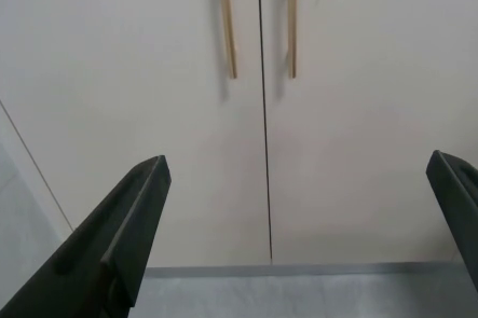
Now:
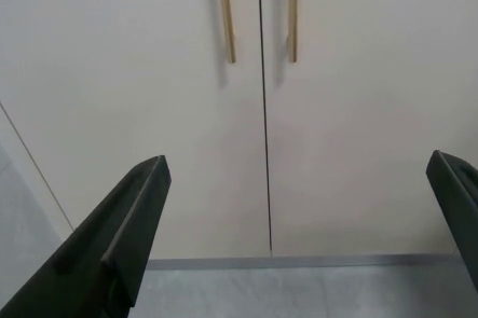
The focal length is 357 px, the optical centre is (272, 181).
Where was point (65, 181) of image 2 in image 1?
[69, 191]
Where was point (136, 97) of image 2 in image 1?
[140, 110]
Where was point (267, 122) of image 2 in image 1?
[267, 134]
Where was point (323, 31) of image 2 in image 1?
[321, 48]
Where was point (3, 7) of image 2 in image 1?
[14, 25]
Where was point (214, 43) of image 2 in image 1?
[216, 59]
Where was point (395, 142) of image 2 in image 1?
[392, 153]
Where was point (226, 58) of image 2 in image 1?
[227, 73]
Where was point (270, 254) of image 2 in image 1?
[270, 262]
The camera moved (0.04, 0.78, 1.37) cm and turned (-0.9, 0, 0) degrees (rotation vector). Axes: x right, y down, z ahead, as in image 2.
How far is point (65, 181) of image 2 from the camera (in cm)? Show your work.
Match in image 1: (69, 191)
Lens distortion: small
With the camera's turn undone = (69, 191) rotated by (0.9, 0, 0) degrees = (69, 185)
Disparity in x = 69 - 65 = 4 px, too small to triangulate
Depth by eye ~ 61.9 cm
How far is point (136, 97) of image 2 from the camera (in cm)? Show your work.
Match in image 1: (140, 110)
Lens distortion: small
With the camera's turn undone = (140, 110) rotated by (0.9, 0, 0) degrees = (140, 104)
Disparity in y = 104 - 97 = 7 px, too small to triangulate
Depth by eye ~ 51.2 cm
